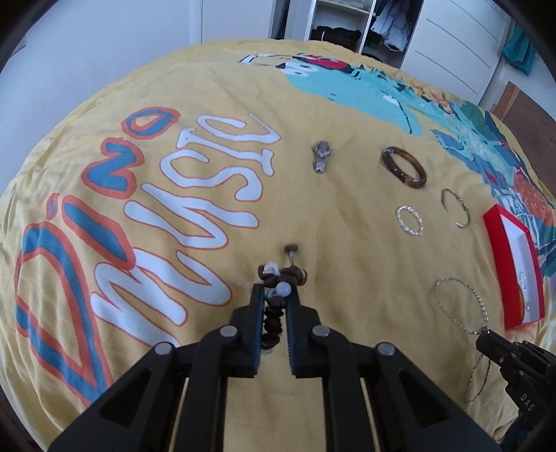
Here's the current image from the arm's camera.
- Distance of the surface at (411, 116) from the lens?
- ~37.3 cm.
- Distance of the surface at (278, 252) from the lens?
- ~16.3 cm.
- Distance of the surface at (437, 296) from the lens?
- ~15.9 cm.
- Distance of the surface at (95, 252) from the lens?
- ~12.8 cm.
